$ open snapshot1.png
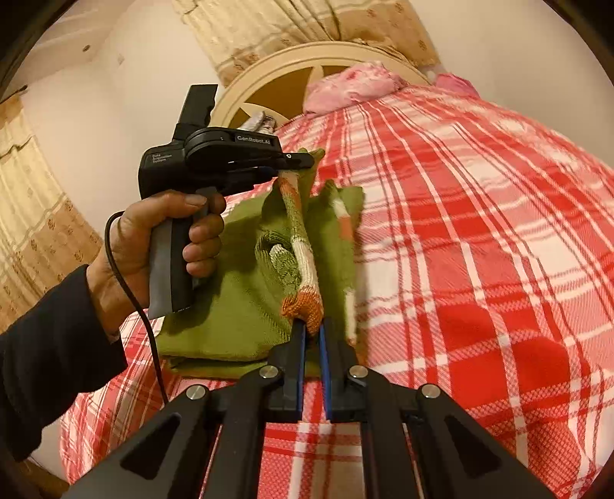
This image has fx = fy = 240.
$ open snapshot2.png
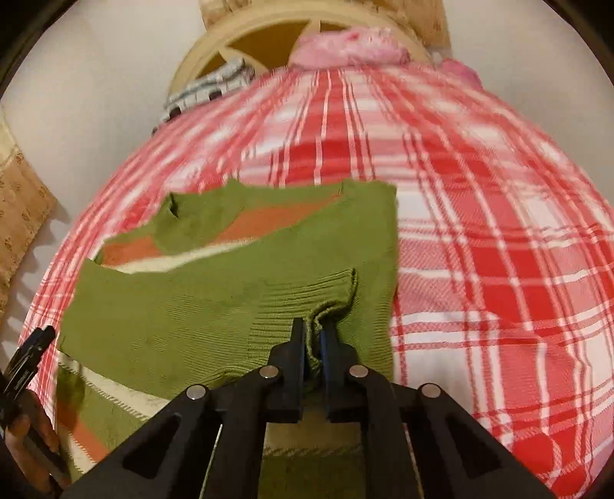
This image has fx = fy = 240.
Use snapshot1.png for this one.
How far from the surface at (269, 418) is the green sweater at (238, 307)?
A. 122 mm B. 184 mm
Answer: A
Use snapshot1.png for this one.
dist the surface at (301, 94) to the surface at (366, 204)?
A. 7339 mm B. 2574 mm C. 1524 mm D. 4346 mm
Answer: C
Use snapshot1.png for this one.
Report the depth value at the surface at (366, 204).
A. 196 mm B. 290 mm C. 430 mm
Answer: B
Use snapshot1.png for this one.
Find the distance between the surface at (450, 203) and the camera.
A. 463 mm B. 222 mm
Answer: B
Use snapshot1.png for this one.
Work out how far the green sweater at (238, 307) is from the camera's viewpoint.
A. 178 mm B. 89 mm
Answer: A
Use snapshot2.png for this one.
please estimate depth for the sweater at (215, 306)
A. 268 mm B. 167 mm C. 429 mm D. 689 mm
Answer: B
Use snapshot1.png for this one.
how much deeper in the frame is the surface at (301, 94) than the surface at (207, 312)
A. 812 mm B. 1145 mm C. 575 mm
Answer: B
